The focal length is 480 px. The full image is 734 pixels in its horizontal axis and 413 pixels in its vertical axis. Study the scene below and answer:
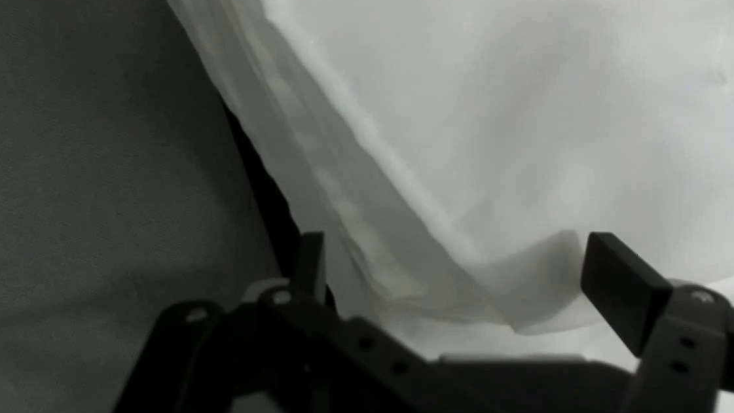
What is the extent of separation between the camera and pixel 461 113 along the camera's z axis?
174mm

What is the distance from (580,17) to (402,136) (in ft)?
0.332

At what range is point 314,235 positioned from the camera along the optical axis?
151mm

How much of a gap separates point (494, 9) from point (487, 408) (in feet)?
0.509

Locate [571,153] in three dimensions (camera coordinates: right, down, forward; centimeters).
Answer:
(8.1, -2.1, 18.9)

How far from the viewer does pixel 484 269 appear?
6.42 inches

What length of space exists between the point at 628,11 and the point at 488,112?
0.298 feet

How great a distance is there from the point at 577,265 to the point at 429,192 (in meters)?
0.063

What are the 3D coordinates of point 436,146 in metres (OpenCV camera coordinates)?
(0.024, -0.021, 0.167)

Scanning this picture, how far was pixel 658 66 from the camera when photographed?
21.4cm

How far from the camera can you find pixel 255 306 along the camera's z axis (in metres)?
0.118

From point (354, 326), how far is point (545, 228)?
0.105m

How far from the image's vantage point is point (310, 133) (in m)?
0.157

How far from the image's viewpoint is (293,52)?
145 mm

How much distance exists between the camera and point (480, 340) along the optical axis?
184 millimetres

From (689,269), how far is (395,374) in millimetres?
172

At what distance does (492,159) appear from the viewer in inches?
6.94

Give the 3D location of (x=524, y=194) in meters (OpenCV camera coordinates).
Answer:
(0.058, -0.005, 0.177)

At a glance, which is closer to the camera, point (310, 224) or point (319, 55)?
point (319, 55)
